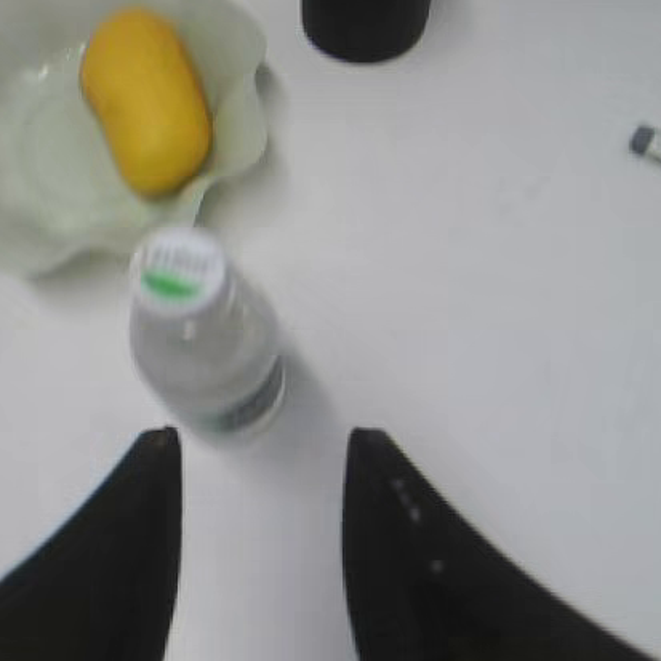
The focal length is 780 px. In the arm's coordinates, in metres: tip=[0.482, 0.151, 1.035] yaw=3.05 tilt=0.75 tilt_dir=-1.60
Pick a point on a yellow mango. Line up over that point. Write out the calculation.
Yellow mango: at (138, 79)
Where the gripper would land: (282, 564)
Error right in the image ~ -0.074 m
Error up in the image ~ 0.237 m
Image right, in the arm's axes = (cos(yaw), sin(yaw)) = (cos(3.05), sin(3.05)) = (-0.996, 0.091)
Image up, in the arm's axes = (-sin(yaw), cos(yaw)) = (-0.091, -0.996)
Move = error right * image right + error up * image up = -0.074 * (-0.996, 0.091) + 0.237 * (-0.091, -0.996) = (0.052, -0.243) m
Target = tip + move = (0.482, 0.151) + (0.052, -0.243) = (0.534, -0.092) m
Length of the move = sqrt(0.052**2 + (-0.243)**2) = 0.249 m
Lined up already (within 0.02 m)? 0.249 >= 0.02, so no
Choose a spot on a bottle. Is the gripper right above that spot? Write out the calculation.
Bottle: at (202, 327)
Where the gripper would land: (282, 564)
Error right in the image ~ -0.024 m
Error up in the image ~ 0.068 m
Image right, in the arm's axes = (cos(yaw), sin(yaw)) = (cos(3.05), sin(3.05)) = (-0.996, 0.091)
Image up, in the arm's axes = (-sin(yaw), cos(yaw)) = (-0.091, -0.996)
Move = error right * image right + error up * image up = -0.024 * (-0.996, 0.091) + 0.068 * (-0.091, -0.996) = (0.018, -0.070) m
Target = tip + move = (0.482, 0.151) + (0.018, -0.070) = (0.500, 0.081) m
Length of the move = sqrt(0.018**2 + (-0.070)**2) = 0.072 m
Lined up (within 0.02 m)? 0.072 >= 0.02, so no
